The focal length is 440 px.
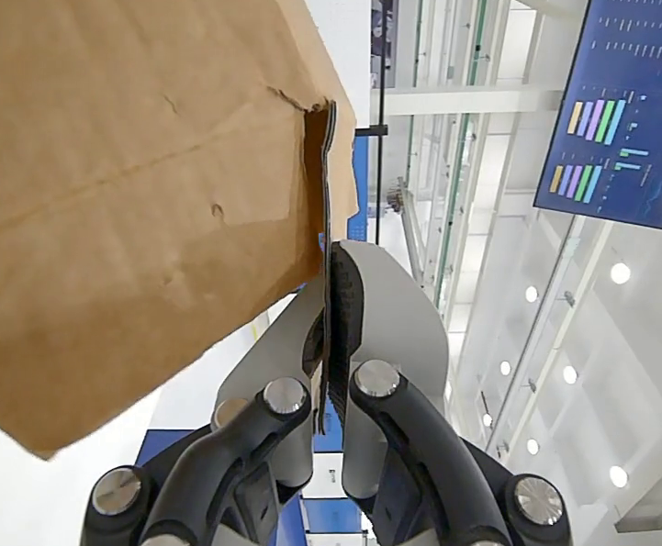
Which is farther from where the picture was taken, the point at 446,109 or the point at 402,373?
the point at 446,109

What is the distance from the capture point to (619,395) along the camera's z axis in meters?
4.27

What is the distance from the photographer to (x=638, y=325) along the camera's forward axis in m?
4.10

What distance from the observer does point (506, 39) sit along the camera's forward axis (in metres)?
4.03

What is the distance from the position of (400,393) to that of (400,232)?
17.041 ft

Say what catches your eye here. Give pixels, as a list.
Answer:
- carton [32,99]

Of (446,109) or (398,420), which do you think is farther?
(446,109)

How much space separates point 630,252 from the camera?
13.142 feet

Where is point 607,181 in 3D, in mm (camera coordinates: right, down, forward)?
(1478, -492, 2285)

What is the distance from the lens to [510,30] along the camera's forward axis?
3954 mm

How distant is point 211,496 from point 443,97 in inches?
125.25

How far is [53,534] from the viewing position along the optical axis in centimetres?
28.5

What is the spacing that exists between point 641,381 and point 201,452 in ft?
16.67

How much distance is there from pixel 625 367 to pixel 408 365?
5.14 m

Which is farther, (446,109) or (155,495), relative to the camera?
(446,109)

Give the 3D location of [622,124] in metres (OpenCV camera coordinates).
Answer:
(1.414, -0.725, 2.041)

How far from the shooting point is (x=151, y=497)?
0.07m

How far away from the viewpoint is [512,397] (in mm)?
5160
